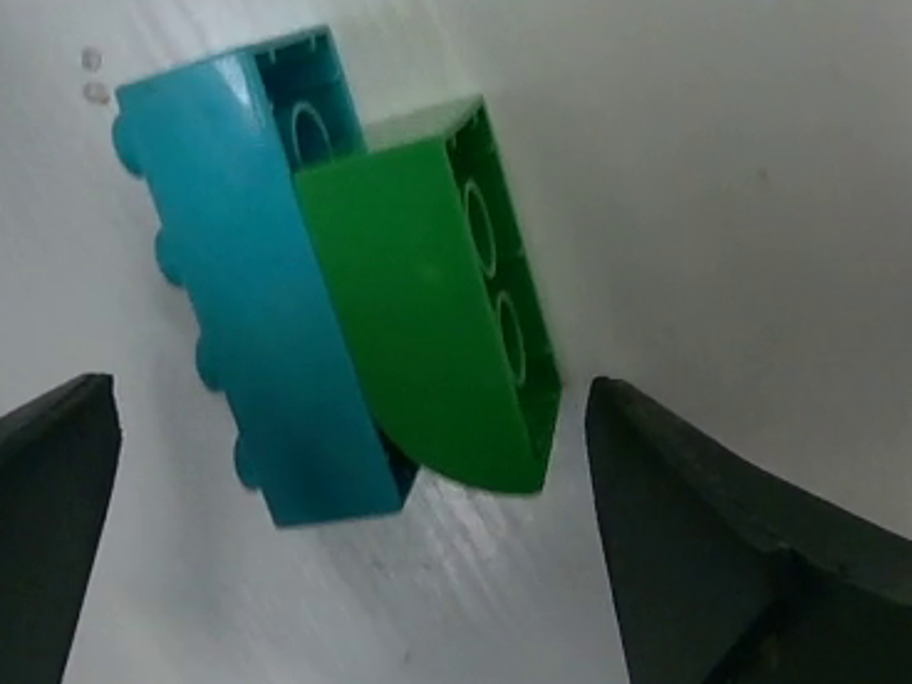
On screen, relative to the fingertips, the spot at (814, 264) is higher.
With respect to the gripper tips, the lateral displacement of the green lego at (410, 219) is 0.3 in to the right.
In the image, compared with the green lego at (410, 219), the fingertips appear lower.
